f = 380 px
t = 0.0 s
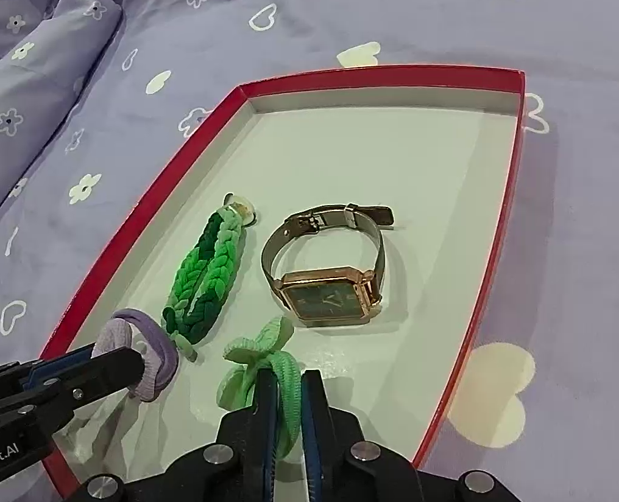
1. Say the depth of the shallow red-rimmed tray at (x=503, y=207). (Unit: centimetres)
13 cm.
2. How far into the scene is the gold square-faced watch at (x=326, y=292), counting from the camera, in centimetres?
14 cm.
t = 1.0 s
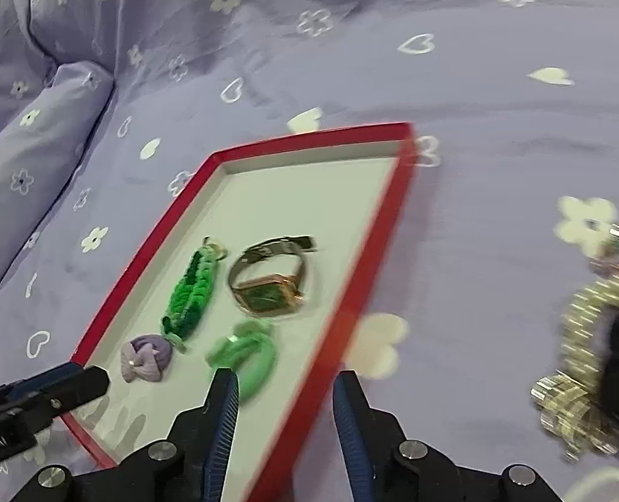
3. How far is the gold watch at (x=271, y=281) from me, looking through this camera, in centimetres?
21 cm.
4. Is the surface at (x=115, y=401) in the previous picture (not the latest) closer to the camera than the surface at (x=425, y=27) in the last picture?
Yes.
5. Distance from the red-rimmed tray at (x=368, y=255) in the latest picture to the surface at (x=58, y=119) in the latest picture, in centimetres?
66 cm.
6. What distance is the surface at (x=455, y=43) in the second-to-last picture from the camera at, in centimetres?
23 cm.
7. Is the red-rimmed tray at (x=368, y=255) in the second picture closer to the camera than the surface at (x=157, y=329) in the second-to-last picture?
No.
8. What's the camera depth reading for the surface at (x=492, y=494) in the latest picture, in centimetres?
6 cm.
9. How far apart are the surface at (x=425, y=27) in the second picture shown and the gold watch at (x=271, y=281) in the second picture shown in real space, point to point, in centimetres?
32 cm.
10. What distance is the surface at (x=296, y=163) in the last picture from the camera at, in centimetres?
33 cm.
